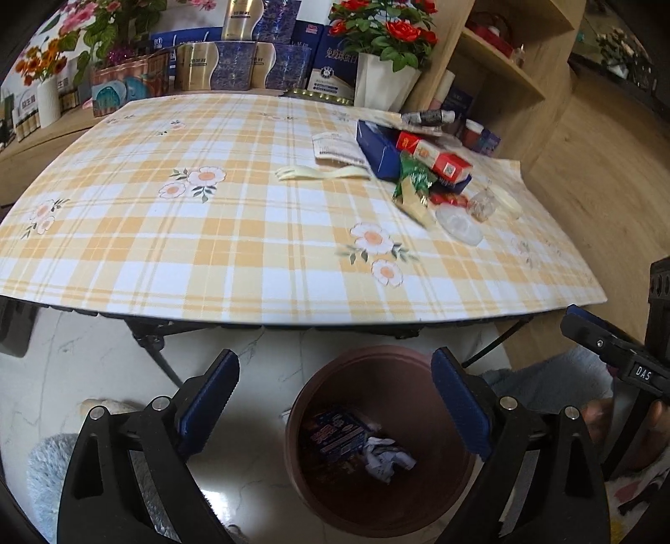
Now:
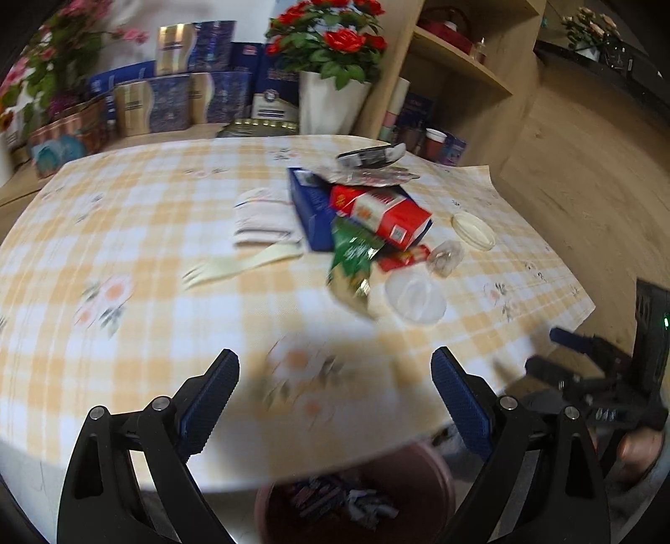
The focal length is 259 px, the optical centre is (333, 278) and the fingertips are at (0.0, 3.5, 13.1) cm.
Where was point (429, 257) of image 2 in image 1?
[468, 204]
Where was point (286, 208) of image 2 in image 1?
[356, 147]
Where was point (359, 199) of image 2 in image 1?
[420, 142]
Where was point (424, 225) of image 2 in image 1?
[467, 172]
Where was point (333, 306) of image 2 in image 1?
[398, 213]
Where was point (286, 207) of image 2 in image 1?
[356, 147]
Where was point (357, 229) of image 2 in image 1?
[418, 163]
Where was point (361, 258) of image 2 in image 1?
[421, 182]
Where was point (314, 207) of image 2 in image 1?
[384, 144]
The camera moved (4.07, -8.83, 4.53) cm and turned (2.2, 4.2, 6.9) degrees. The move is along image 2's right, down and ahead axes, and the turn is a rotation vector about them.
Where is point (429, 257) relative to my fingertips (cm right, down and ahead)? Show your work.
In image 1: (468, 204)
Lens distortion: too large to triangulate
Depth by eye: about 28.5 cm
Right of the camera: about 11.2 cm
Down from the camera: about -2.4 cm
From the fingertips = (right, down, depth) - fingertips = (11.2, -2.4, 28.5) - (0.0, 3.5, 13.1) = (11.2, -5.9, 15.4) cm
Would closing now pinch that exact spot? no
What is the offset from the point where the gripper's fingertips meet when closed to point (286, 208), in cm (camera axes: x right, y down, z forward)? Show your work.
In image 1: (356, 147)
Lens distortion: too large to triangulate
Depth by eye: about 28.8 cm
Right of the camera: about -5.4 cm
Down from the camera: about -8.1 cm
From the fingertips = (right, down, depth) - fingertips = (-5.4, -8.1, 28.8) - (0.0, 3.5, 13.1) = (-5.4, -11.6, 15.7) cm
Would closing now pinch that exact spot? no
